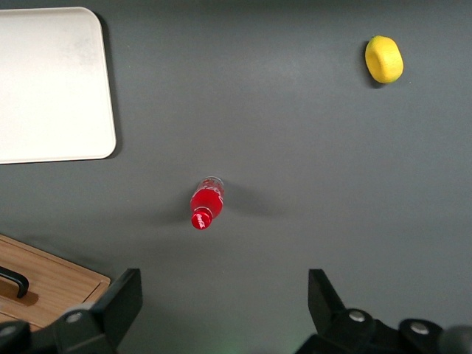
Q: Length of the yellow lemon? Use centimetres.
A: 8.7cm.
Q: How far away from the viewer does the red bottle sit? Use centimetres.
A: 41.9cm.
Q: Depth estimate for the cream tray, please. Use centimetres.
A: 53.1cm.
